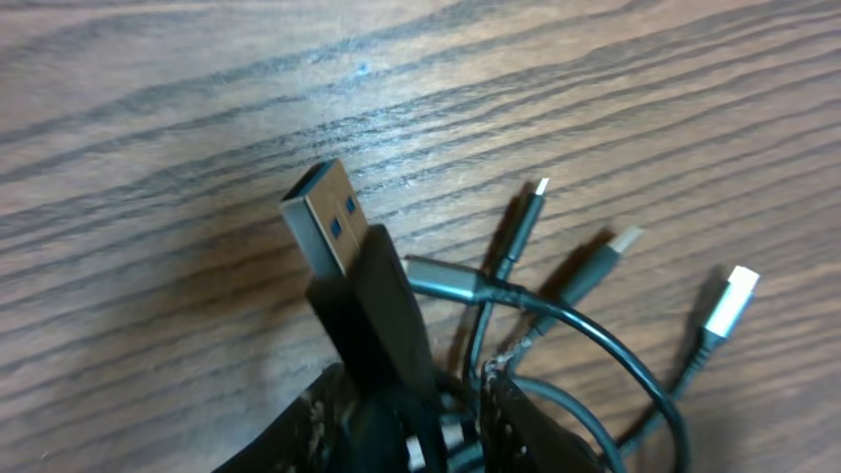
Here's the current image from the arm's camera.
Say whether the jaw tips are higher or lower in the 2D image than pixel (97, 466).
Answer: In the 2D image, the jaw tips appear higher than pixel (97, 466).
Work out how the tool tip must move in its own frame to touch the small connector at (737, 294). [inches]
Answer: It's 5.0 in to the right, 0.9 in down and 2.8 in forward in the gripper's frame.
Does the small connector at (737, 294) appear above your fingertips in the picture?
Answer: Yes.
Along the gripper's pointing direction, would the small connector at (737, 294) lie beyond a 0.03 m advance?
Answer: yes
